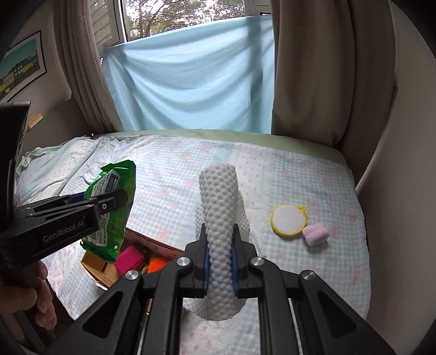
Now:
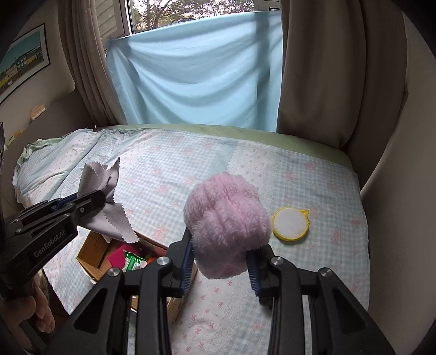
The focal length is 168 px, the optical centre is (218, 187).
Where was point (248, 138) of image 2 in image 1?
[244, 140]
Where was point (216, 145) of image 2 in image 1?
[213, 149]
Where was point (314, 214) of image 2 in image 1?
[311, 210]
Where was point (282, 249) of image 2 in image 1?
[282, 244]
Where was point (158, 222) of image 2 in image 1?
[160, 224]
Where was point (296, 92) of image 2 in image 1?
[289, 94]
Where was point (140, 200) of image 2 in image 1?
[141, 204]
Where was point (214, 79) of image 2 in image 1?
[209, 85]
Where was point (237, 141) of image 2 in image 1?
[233, 144]
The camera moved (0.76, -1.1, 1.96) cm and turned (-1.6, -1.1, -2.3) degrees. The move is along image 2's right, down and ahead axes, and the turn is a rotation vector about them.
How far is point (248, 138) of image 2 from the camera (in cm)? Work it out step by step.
In image 1: (244, 140)
Lens distortion: small
Without the rotation = (244, 140) rotated by (1.6, 1.1, 2.3) degrees = (250, 136)
Disparity in x = 250 - 248 = 2 px, too small to triangulate
Estimated depth ≈ 72.6 cm
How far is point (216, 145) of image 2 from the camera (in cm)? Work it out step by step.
In image 1: (213, 149)
Lens distortion: small
Without the rotation = (213, 149) rotated by (1.6, 1.1, 2.3) degrees = (218, 144)
Disparity in x = 218 - 216 = 2 px, too small to triangulate
Estimated depth ≈ 71.0 cm
